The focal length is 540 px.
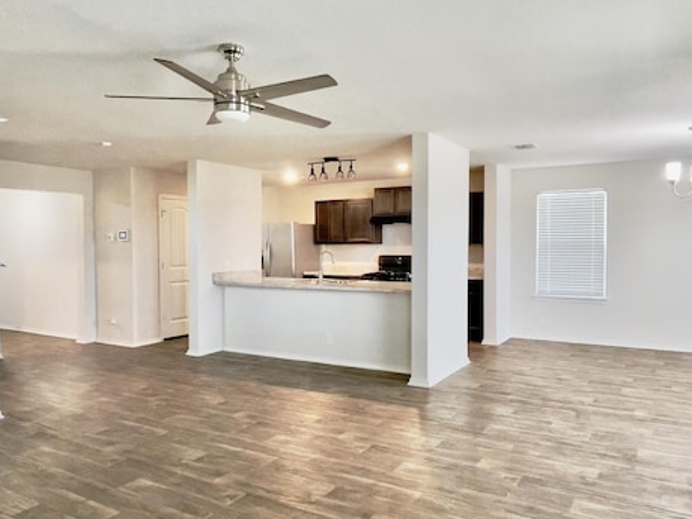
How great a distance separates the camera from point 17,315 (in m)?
8.58

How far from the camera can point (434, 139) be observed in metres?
5.17

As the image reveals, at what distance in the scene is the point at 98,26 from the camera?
250 cm

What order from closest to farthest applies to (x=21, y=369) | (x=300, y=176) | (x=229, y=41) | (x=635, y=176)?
(x=229, y=41), (x=21, y=369), (x=635, y=176), (x=300, y=176)

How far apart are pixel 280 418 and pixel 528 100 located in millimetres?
3065

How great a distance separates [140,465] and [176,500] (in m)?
0.58

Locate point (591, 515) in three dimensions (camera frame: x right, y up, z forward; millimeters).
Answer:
(1251, -1301, 2756)

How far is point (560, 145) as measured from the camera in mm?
5801

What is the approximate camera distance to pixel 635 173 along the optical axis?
6.99 metres

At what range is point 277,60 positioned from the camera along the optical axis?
9.86 feet

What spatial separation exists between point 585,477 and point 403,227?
5.97 metres

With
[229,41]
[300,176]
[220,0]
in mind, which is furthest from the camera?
[300,176]

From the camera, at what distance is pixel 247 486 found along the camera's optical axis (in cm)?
306

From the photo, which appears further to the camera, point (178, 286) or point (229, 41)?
point (178, 286)

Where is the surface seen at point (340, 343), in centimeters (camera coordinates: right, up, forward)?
(-6, -97, 616)

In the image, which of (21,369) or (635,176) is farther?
(635,176)

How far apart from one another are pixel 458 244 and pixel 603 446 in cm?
265

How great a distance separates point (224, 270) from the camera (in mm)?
7119

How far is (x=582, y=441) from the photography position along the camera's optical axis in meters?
3.78

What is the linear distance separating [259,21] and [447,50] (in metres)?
1.04

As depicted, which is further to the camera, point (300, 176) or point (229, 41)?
point (300, 176)

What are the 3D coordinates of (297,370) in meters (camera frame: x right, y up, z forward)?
(-0.54, -1.22, 5.89)

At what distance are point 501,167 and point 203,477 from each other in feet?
19.1
